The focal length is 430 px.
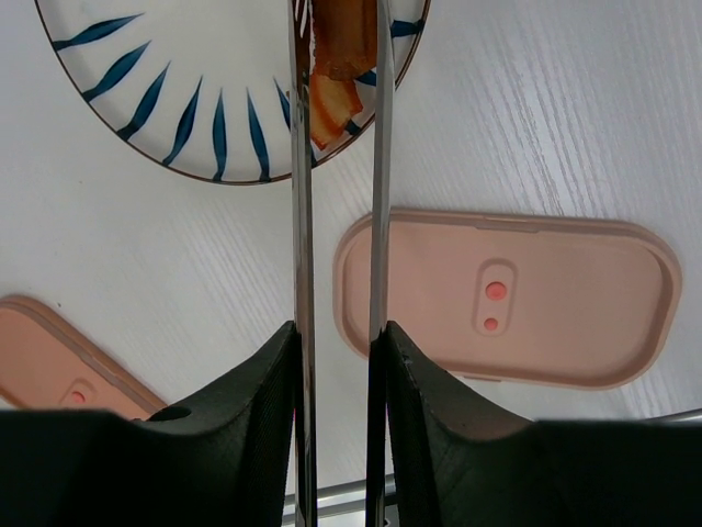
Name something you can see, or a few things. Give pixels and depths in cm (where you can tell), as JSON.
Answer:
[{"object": "striped plate", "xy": [188, 99], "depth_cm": 23.5}, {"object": "bacon strips", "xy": [335, 66]}]

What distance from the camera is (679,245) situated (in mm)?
222

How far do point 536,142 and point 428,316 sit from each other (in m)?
0.113

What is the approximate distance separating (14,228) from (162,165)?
0.459ft

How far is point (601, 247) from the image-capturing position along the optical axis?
227 millimetres

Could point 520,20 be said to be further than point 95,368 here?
No

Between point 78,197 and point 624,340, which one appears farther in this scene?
point 78,197

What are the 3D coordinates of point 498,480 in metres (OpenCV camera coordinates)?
(0.014, 0.020, 0.039)

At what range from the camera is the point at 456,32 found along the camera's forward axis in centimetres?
20.5

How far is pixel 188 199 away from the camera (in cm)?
26.4

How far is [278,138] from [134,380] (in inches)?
8.71

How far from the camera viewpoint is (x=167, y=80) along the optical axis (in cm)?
23.4

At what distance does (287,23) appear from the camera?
0.213 meters

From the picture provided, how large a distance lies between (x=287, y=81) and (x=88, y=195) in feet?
0.512

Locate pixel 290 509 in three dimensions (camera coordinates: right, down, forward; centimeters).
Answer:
(-1.4, 5.4, 9.5)

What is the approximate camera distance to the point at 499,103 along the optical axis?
0.213 meters

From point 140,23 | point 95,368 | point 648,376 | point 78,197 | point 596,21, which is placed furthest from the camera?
point 95,368

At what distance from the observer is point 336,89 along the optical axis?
21.3 centimetres
